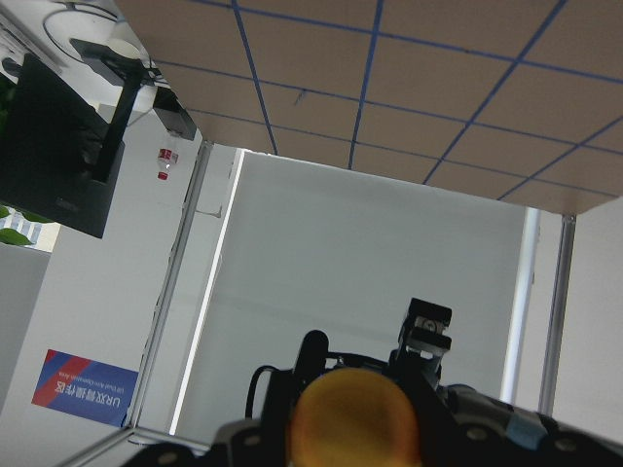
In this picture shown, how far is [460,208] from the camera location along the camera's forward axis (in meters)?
2.424

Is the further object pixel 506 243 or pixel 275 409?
pixel 506 243

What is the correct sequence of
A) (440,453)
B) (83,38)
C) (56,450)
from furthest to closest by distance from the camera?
(56,450) > (83,38) > (440,453)

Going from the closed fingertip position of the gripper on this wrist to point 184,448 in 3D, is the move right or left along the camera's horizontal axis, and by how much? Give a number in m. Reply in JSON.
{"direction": "left", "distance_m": 0.043}

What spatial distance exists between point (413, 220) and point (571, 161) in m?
1.375

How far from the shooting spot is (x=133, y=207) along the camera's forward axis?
8.092ft

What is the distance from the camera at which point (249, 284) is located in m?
2.428

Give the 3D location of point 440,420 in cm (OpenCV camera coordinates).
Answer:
(3.3, 5.1, 12.2)

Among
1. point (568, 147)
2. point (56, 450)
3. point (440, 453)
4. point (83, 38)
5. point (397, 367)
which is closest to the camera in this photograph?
point (440, 453)

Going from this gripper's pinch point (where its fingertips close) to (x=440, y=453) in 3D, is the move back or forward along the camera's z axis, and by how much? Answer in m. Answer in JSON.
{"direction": "back", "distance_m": 0.045}

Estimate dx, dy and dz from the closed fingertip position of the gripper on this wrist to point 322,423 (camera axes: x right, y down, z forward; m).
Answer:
(-0.009, -0.001, -0.022)

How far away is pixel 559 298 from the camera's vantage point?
4.408 feet

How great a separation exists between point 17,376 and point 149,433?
1558 millimetres

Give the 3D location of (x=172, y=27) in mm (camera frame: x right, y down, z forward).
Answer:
(-275, -387, 856)

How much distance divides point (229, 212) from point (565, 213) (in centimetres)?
165.1

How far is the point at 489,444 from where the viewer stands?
0.109 meters

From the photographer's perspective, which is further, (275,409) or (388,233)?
(388,233)

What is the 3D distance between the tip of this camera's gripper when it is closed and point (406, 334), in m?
0.152

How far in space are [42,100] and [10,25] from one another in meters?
0.296

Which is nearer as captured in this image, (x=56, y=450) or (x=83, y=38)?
(x=83, y=38)

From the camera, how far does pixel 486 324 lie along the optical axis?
2339mm

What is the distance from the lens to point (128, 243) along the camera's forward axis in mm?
2444

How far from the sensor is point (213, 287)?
7.984 ft

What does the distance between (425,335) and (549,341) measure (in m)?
1.241

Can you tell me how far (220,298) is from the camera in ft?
7.960

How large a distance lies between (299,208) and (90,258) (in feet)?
3.832

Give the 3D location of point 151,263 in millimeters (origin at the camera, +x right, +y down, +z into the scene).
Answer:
(-893, 176, 2426)
